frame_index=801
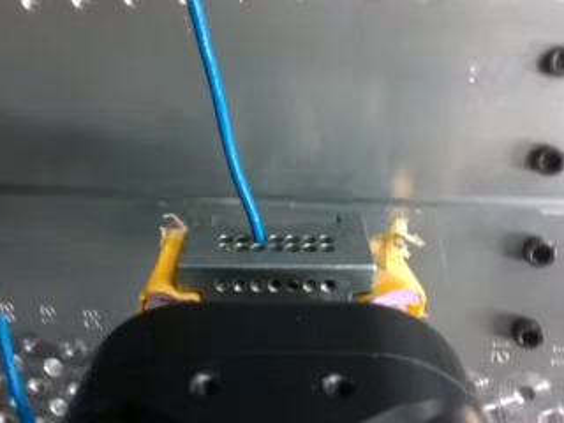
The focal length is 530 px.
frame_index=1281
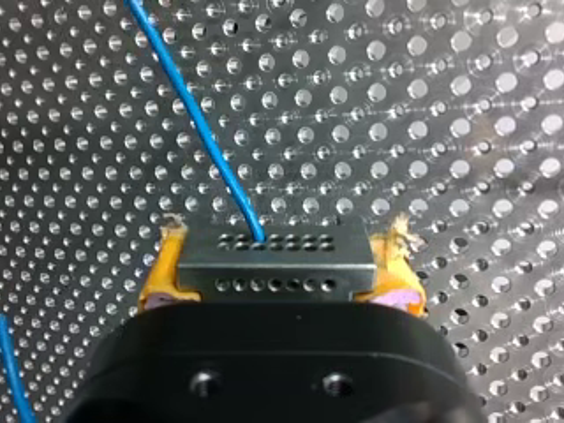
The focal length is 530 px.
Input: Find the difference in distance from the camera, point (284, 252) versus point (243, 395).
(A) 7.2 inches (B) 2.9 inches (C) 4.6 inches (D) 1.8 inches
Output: D
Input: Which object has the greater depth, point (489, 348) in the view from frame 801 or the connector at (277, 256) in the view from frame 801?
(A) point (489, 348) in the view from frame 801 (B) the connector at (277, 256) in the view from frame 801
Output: A
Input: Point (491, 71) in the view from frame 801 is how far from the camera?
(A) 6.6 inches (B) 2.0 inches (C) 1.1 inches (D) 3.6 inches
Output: A
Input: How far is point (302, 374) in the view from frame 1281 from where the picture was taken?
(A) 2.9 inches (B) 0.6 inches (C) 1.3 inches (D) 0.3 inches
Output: A
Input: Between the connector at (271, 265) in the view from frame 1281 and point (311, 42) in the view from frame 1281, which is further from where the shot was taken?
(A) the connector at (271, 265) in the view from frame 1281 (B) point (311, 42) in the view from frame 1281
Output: B
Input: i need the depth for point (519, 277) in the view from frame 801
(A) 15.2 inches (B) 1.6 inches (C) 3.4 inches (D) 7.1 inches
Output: D
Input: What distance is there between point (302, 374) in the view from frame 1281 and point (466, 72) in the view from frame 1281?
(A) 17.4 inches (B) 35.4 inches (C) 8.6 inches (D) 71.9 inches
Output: C
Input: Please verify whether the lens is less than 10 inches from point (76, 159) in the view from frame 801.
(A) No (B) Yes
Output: B
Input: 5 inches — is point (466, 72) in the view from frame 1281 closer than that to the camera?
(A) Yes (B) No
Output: B
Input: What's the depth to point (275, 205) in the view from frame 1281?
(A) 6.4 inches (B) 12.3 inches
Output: B
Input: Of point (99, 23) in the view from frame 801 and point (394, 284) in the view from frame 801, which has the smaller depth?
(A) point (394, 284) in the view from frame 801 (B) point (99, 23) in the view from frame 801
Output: A
